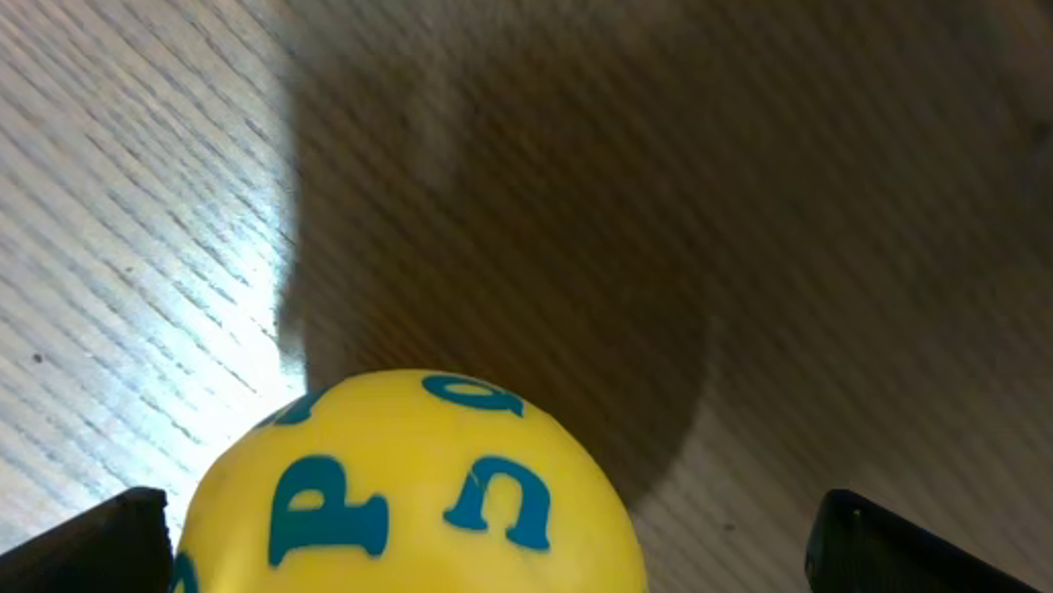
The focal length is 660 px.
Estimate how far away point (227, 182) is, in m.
0.110
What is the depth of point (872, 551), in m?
0.079
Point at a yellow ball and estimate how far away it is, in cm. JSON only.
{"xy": [408, 528], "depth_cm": 7.1}
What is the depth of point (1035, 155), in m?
0.104
